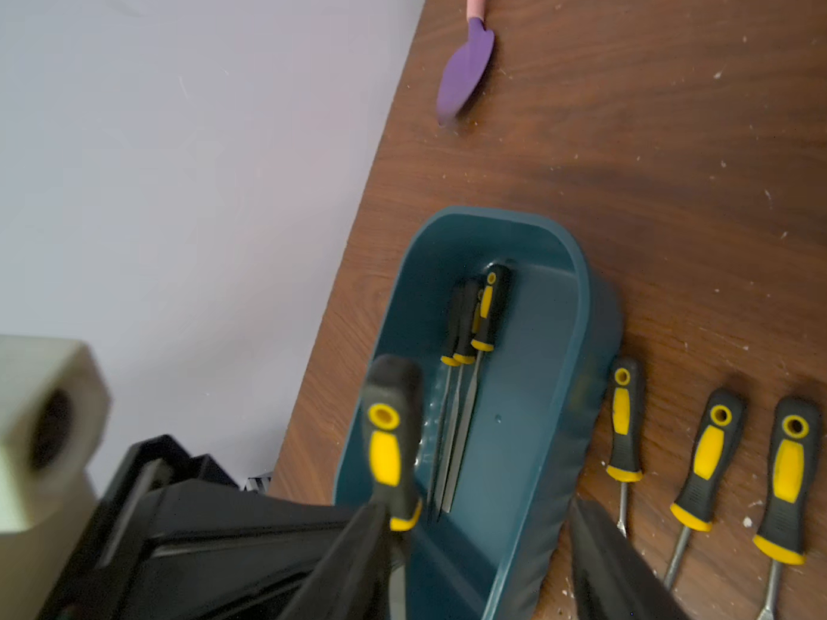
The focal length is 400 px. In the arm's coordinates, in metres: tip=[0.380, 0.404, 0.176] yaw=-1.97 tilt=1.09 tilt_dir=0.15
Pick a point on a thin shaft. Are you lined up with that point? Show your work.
Thin shaft: at (684, 533)
Spot straight below the gripper: (686, 507)
Error right in the picture ≈ -0.006 m
Error up in the picture ≈ -0.011 m
Picture right, in the arm's axes = (cos(yaw), sin(yaw)) = (cos(-1.97), sin(-1.97)) = (-0.389, -0.921)
Picture up, in the arm's axes = (-sin(yaw), cos(yaw)) = (0.921, -0.389)
Move = error right × picture right + error up × picture up = -0.006 × (-0.389, -0.921) + (-0.011) × (0.921, -0.389) = (-0.008, 0.010) m
New position = tip + move = (0.380, 0.404) + (-0.008, 0.010) = (0.372, 0.414) m
Length of the move = √((-0.008)² + 0.010²) = 0.013 m
Lined up (within 0.02 m)? 0.013 < 0.02, so yes
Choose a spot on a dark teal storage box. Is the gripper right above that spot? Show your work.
Dark teal storage box: at (478, 566)
Spot straight below the gripper: (686, 507)
Error right in the picture ≈ -0.142 m
Error up in the picture ≈ -0.041 m
Picture right, in the arm's axes = (cos(yaw), sin(yaw)) = (cos(-1.97), sin(-1.97)) = (-0.389, -0.921)
Picture up, in the arm's axes = (-sin(yaw), cos(yaw)) = (0.921, -0.389)
Move = error right × picture right + error up × picture up = -0.142 × (-0.389, -0.921) + (-0.041) × (0.921, -0.389) = (0.017, 0.147) m
New position = tip + move = (0.380, 0.404) + (0.017, 0.147) = (0.397, 0.551) m
Length of the move = √(0.017² + 0.147²) = 0.148 m
Lined up (within 0.02 m)? 0.148 ≥ 0.02, so no
